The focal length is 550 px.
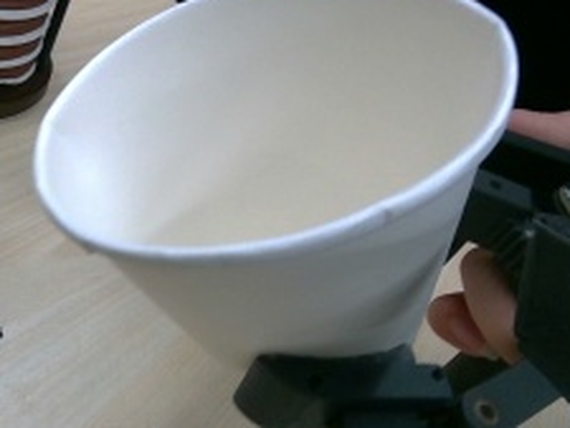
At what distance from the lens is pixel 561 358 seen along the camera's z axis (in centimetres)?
8.4

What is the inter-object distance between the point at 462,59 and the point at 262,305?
0.06 metres

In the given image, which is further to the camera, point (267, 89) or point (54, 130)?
point (267, 89)

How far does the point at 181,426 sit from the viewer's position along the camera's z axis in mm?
215

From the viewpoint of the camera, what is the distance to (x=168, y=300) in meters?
0.09

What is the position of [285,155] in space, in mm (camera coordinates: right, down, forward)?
(0, -15, 138)

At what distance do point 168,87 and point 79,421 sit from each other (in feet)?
0.45

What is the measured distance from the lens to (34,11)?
252 mm

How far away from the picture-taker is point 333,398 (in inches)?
4.25

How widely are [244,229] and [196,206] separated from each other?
0.047 feet

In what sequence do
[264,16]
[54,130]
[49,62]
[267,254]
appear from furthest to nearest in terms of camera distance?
[49,62], [264,16], [54,130], [267,254]

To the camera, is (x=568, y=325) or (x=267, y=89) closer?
(x=568, y=325)

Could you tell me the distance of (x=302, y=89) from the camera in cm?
13.0

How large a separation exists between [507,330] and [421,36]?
0.10 m

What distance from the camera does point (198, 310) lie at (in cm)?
9.1

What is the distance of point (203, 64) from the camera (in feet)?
0.41

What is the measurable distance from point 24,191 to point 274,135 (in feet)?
0.55

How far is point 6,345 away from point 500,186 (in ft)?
0.59

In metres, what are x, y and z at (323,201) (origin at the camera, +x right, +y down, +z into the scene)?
(0.009, -0.003, 0.139)

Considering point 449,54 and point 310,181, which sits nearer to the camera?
point 449,54

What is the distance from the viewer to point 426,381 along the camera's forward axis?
0.12m

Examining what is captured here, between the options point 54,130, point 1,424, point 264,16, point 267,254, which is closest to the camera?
point 267,254

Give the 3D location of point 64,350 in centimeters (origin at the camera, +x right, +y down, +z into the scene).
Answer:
(-8.7, 5.4, 21.0)
